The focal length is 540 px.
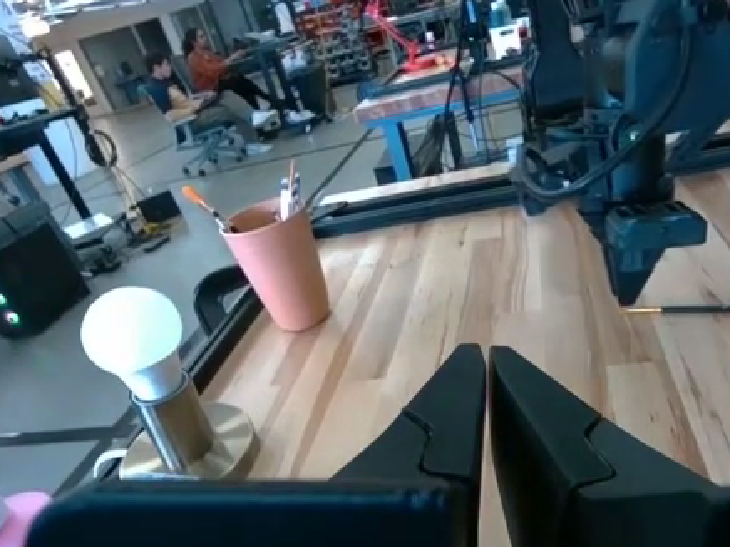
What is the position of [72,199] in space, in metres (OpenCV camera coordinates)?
(-2.078, -0.528, 4.197)

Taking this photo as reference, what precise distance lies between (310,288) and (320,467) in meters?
0.211

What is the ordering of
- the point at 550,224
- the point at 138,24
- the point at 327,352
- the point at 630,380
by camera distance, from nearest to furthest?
the point at 630,380
the point at 327,352
the point at 550,224
the point at 138,24

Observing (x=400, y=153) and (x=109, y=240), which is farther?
(x=109, y=240)

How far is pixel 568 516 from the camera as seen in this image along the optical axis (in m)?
0.058

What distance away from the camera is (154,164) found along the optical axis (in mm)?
5336

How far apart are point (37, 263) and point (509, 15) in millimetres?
2775

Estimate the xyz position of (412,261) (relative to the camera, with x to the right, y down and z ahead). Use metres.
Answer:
(0.058, -0.014, 0.644)

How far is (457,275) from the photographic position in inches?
23.02

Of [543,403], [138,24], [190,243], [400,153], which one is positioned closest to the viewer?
[543,403]

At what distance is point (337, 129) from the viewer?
5.394 metres

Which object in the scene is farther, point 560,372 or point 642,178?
point 560,372

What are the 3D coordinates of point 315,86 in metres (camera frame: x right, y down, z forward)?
(-0.470, -1.856, 5.509)

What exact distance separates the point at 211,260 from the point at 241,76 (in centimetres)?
259.4

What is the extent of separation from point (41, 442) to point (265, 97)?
13.020 ft

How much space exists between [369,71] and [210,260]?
3169mm

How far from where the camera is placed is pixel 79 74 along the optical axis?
507.0cm

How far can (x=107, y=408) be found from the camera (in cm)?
224.7

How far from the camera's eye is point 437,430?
69mm

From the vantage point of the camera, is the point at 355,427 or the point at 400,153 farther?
the point at 400,153

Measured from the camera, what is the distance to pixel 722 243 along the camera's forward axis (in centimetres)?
47.7

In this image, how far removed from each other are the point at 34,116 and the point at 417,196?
380.2 centimetres

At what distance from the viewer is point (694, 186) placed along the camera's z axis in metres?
0.594
